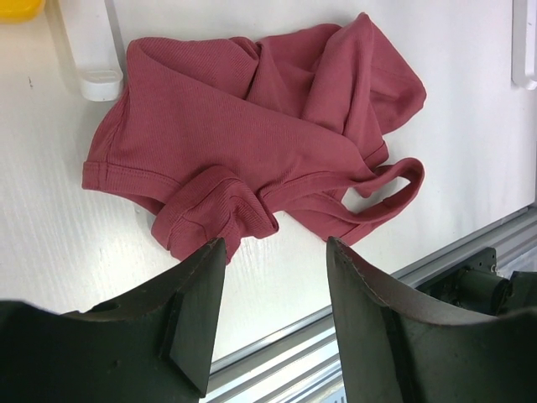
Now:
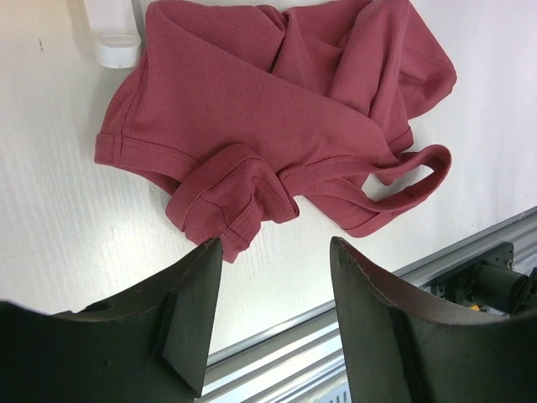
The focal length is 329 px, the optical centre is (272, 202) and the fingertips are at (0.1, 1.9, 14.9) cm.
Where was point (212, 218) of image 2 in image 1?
[194, 236]
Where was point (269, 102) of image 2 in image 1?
[245, 127]
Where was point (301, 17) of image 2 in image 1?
[274, 46]
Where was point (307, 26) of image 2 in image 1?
[280, 54]
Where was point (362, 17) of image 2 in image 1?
[331, 43]
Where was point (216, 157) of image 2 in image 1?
[197, 179]
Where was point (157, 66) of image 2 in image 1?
[138, 98]
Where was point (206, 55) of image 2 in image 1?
[184, 86]
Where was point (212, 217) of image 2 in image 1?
[195, 236]
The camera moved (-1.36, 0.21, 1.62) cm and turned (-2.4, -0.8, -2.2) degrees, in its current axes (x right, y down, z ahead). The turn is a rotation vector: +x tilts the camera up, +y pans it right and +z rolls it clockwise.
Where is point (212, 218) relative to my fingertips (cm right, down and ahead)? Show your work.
Match in image 1: (194, 236)
Lens distortion: small
With the camera's turn undone = (194, 236) rotated by (2.4, 0.8, 2.2) degrees = (198, 219)
Disparity in x = 198 - 212 = -14 px
Pixels from centre = 198 - 272 = -74 px
Depth = (focal length * move right - pixels from centre * move ahead) / disparity = (329 * (-1.36) - (-74) * 1.62) / (-14) = (-447.44 - (-119.88)) / (-14) = -327.56 / (-14) = 23.4 cm
Right of the camera = (x - centre x) * depth / focal length = (212 - 272) * 23.4 / 329 = -4.3 cm
Down from the camera = (y - centre y) * depth / focal length = (218 - 202) * 23.4 / 329 = 1.1 cm
From the fingertips = (right, down, depth) - fingertips = (-4.3, 1.1, 23.4) - (0.1, 1.9, 14.9) = (-4.4, -0.8, 8.5) cm
Between the fingers? no
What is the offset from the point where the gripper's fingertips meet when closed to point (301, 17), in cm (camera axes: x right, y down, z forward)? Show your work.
Match in image 1: (274, 46)
Lens distortion: small
With the camera's turn undone = (274, 46) rotated by (2.4, 0.8, 2.2) degrees = (285, 29)
Disparity in x = 285 - 301 = -16 px
Pixels from centre = 285 - 272 = 13 px
Depth = (focal length * move right - pixels from centre * move ahead) / disparity = (329 * (-1.36) - 13 * 1.62) / (-16) = (-447.44 - 21.06) / (-16) = -468.5 / (-16) = 29.3 cm
Right of the camera: about 2.6 cm
Down from the camera: about -16.7 cm
From the fingertips = (right, down, depth) - fingertips = (2.6, -16.7, 29.3) - (0.1, 1.9, 14.9) = (2.5, -18.6, 14.4) cm
Between the fingers? no
